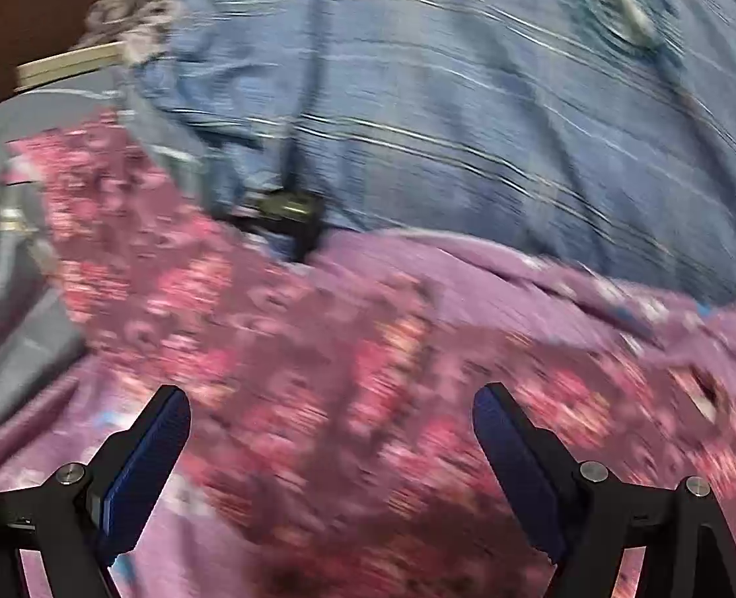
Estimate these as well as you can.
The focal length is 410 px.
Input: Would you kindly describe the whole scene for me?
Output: Several pieces of fabric are spread out and overlapping, including a dark pink floral one, a light purple one and blue denim. Two dark gripper fingers reach in from the bottom of the picture. The image is somewhat blurry.
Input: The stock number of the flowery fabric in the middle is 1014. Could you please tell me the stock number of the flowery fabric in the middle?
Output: 1014
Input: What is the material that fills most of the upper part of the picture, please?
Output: Blue denim with visible stitching
Input: Camera-to-point located at column 458, row 57 range? Use millimeters. Answer in a sentence.
Output: The distance between the camera and the point located at column 458, row 57 comes out to 281mm.
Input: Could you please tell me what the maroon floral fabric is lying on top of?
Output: A light purple cloth
